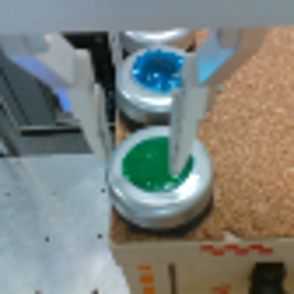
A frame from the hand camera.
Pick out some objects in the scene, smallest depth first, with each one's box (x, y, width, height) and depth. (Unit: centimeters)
1. round silver tin: [108, 126, 106, 105], 21.8 cm
2. round silver tin: [116, 46, 70, 76], 26.1 cm
3. round silver tin: [119, 28, 77, 24], 29.8 cm

